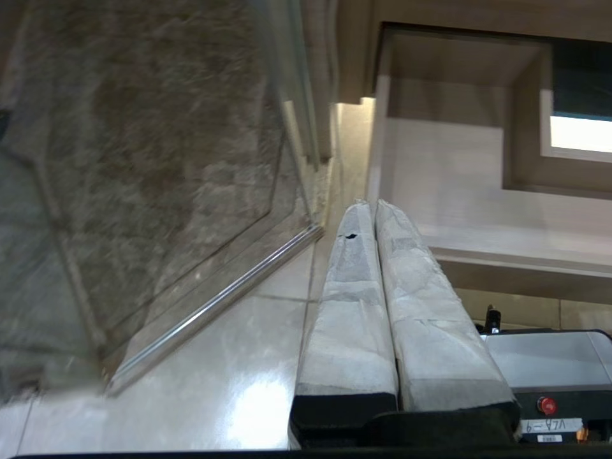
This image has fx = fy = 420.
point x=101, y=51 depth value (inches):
45.7
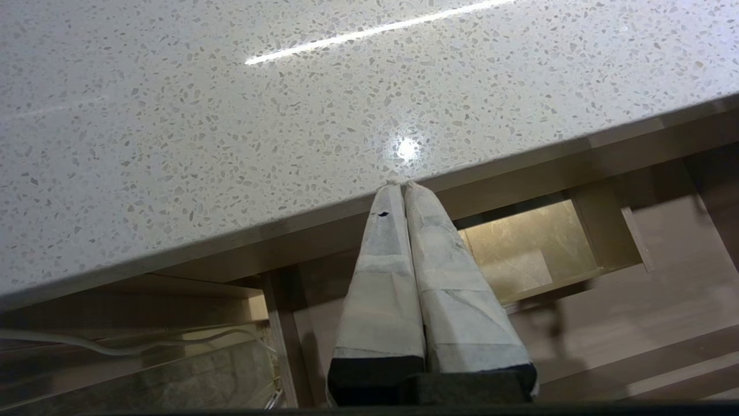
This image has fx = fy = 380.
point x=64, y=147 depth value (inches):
9.3
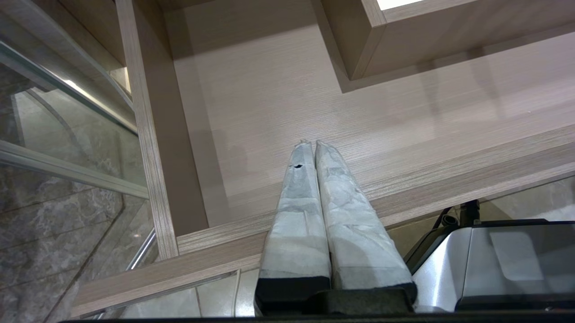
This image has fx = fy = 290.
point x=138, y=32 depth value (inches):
12.8
